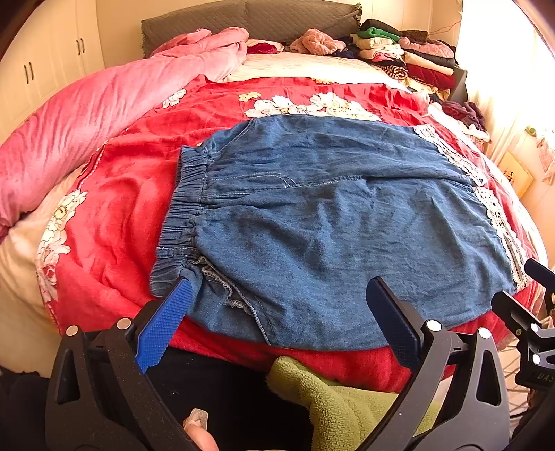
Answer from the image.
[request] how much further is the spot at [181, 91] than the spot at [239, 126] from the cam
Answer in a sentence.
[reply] The depth of the spot at [181, 91] minus the depth of the spot at [239, 126] comes out to 7.6 inches.
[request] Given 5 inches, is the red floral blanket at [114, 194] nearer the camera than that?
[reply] No
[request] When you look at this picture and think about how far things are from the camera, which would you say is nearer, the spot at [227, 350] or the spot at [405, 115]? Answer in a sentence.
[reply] Of the two, the spot at [227, 350] and the spot at [405, 115], the one nearest the camera is the spot at [227, 350].
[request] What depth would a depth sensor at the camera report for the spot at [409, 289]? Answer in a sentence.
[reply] The distance between the lens and the spot at [409, 289] is 6.4 inches.
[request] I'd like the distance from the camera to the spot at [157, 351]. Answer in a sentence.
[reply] The photo places the spot at [157, 351] at a depth of 2.6 inches.
